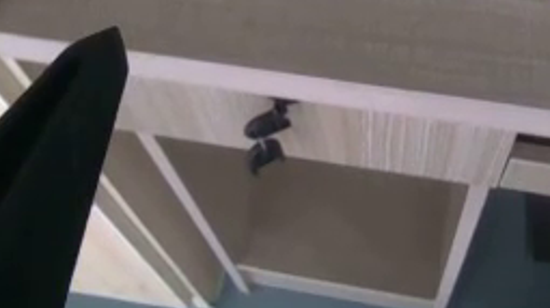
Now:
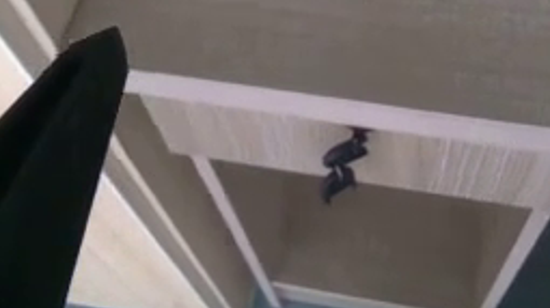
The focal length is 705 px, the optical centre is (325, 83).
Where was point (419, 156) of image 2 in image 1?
[345, 128]
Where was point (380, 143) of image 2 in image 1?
[305, 115]
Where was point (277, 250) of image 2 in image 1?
[240, 233]
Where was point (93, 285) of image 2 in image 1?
hidden
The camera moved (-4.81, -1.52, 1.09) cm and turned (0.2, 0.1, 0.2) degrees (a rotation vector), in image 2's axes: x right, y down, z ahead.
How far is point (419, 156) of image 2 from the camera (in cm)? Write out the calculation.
Match in image 1: (345, 128)
Lens distortion: small
Corrected for the turn = (345, 128) rotated by (-0.2, -0.1, -0.2) degrees = (344, 130)
Disparity in x = 344 − 419 = -75 px
Pixels from centre = 344 − 325 = 19 px
Depth = (focal length × move right − pixels from centre × move ahead) / disparity = (705 × (-4.81) − 19 × 1.09) / (-75) = (-3391.05 − 20.71) / (-75) = -3411.76 / (-75) = 45.5 cm
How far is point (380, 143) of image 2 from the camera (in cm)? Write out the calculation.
Match in image 1: (305, 115)
Lens distortion: small
Corrected for the turn = (305, 115) rotated by (-0.2, -0.1, -0.2) degrees = (304, 118)
Disparity in x = 304 − 380 = -76 px
Pixels from centre = 304 − 325 = -21 px
Depth = (focal length × move right − pixels from centre × move ahead) / disparity = (705 × (-4.81) − (-21) × 1.09) / (-76) = (-3391.05 − (-22.89)) / (-76) = -3368.16 / (-76) = 44.3 cm
